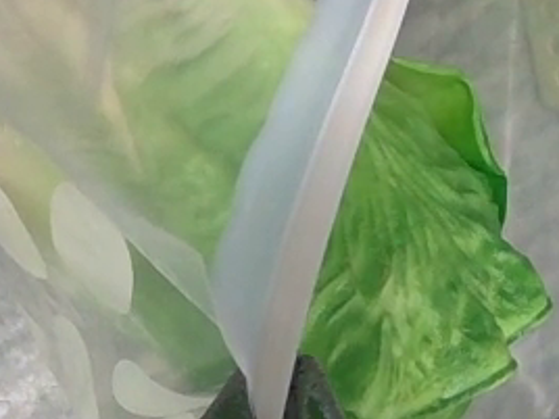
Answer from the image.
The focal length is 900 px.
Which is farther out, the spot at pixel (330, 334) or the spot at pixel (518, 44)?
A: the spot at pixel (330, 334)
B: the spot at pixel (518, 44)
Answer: B
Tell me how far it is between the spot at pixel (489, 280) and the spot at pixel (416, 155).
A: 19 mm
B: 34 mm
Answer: B
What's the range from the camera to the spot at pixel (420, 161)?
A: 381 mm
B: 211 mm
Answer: B
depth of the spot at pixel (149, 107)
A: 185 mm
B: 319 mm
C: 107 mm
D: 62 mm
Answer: A
